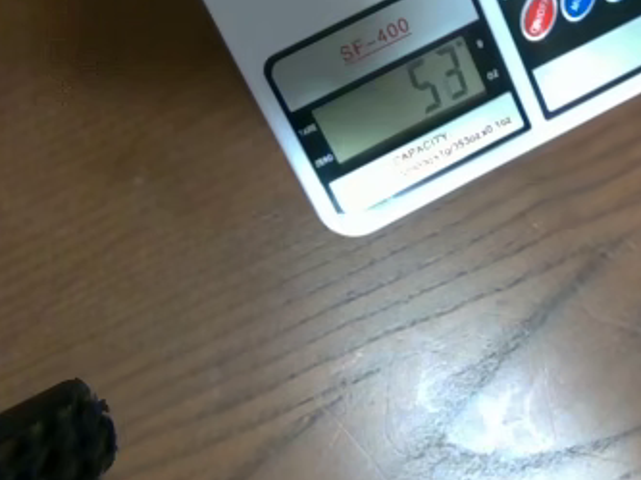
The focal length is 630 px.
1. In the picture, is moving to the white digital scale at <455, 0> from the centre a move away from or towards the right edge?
Towards.
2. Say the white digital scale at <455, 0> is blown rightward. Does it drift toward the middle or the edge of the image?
The edge.
